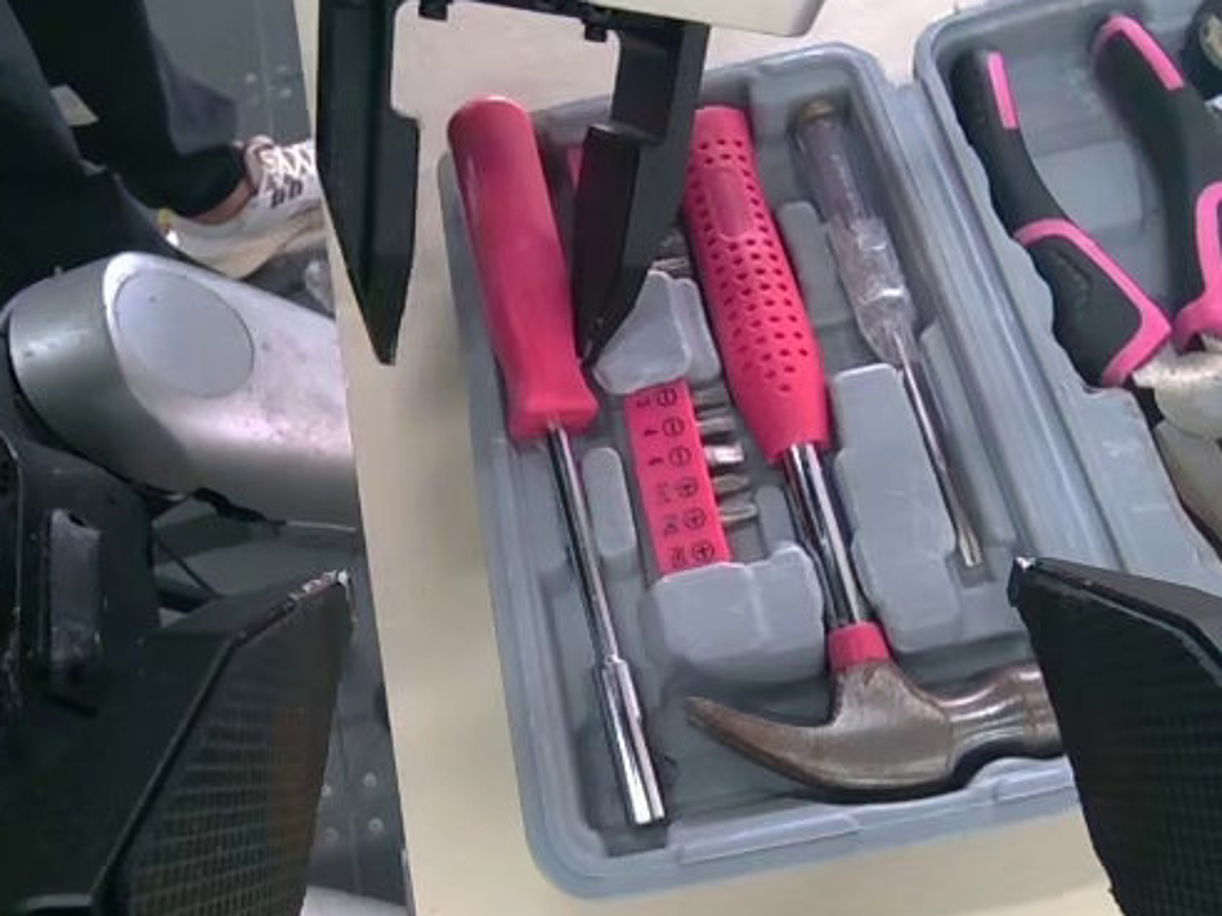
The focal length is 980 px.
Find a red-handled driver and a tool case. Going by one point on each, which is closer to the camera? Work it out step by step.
Red-handled driver: at (503, 197), depth ≈ 23.7 cm
Tool case: at (1051, 451), depth ≈ 21.1 cm
Comparison: 21.1 < 23.7
Closer: tool case
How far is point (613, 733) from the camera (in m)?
0.206
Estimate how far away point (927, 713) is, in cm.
19.4
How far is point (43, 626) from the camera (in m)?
0.268
